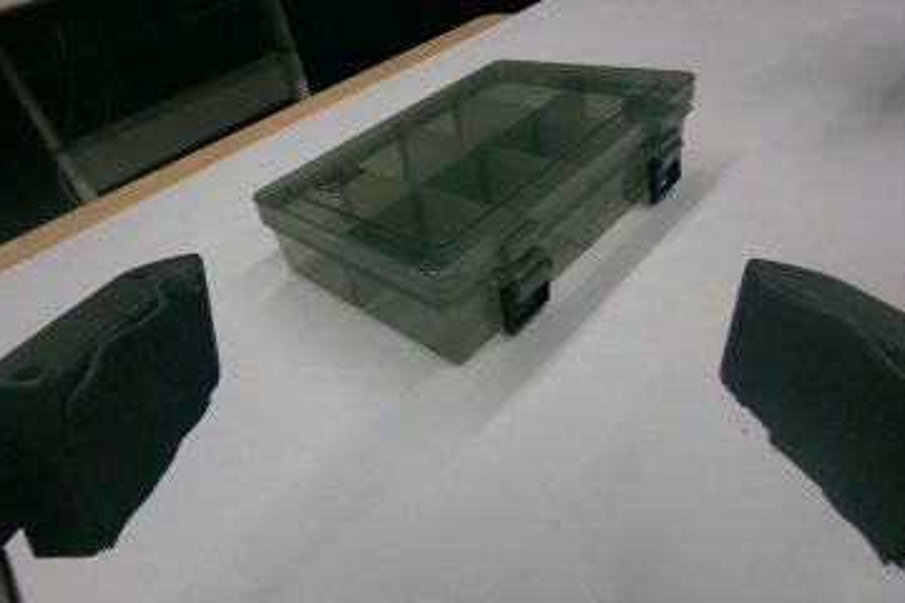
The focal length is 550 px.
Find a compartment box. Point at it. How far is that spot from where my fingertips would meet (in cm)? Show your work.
Where the fingertips would meet: at (453, 277), depth ≈ 10.8 cm
Compartment box: at (443, 214), depth ≈ 24.5 cm
Forward = object depth - fingertip depth = 24.5 - 10.8 = 13.7 cm
Right of the fingertips ≈ 0.2 cm
Down from the fingertips ≈ -3.4 cm
Straight-line distance = √(forward² + right² + down²) = √(13.7² + 0.2² + (-3.4)²) = 14.1 cm
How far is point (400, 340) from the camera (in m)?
0.242
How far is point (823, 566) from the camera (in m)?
0.146
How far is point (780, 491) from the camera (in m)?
0.162
